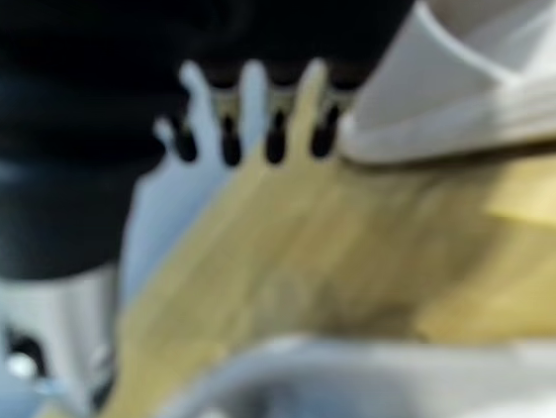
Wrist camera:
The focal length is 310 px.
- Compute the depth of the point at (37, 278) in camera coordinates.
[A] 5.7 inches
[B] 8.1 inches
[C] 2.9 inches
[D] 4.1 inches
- [C]
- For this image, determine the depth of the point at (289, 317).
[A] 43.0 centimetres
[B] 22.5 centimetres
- [B]
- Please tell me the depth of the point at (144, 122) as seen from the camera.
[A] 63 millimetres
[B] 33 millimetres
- [A]
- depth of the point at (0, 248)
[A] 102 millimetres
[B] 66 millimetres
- [B]
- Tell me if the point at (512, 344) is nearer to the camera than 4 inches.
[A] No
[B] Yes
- [A]
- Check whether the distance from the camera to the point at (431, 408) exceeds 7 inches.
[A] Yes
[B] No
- [B]
